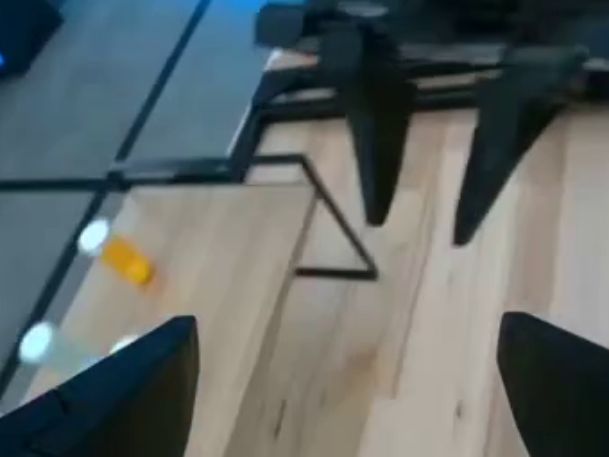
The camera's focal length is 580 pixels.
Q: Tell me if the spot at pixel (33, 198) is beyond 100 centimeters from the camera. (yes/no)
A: Yes.
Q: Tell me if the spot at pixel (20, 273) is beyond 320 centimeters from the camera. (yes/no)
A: No.
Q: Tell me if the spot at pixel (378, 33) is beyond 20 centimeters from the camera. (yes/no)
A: Yes.
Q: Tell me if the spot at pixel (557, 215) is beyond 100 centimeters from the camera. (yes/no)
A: No.
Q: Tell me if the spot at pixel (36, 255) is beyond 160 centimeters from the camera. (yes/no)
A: Yes.
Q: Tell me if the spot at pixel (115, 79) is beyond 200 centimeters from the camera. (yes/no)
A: Yes.
